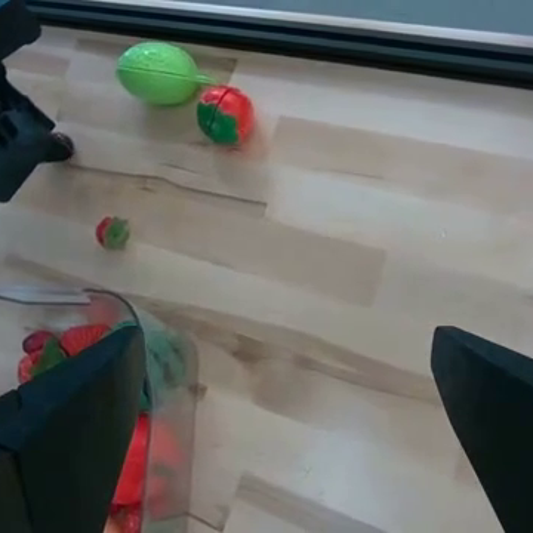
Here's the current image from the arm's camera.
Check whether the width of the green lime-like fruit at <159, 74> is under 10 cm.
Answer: Yep.
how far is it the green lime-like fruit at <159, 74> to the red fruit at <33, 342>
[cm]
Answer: About 23.4 cm.
